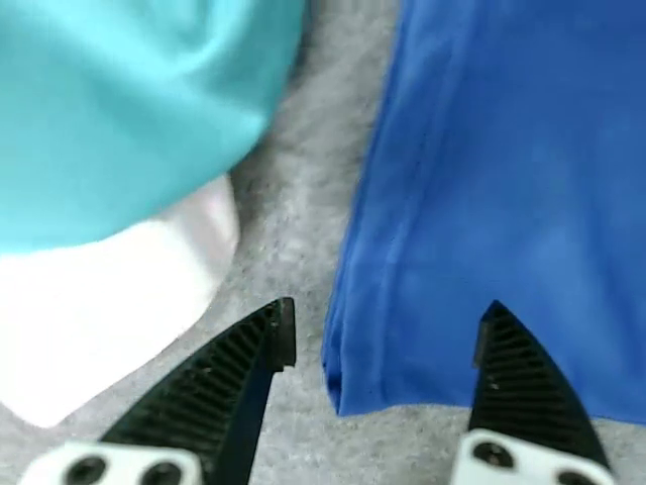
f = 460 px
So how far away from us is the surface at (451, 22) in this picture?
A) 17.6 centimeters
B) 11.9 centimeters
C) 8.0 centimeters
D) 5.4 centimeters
B) 11.9 centimeters
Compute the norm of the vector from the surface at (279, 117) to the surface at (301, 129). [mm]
7 millimeters
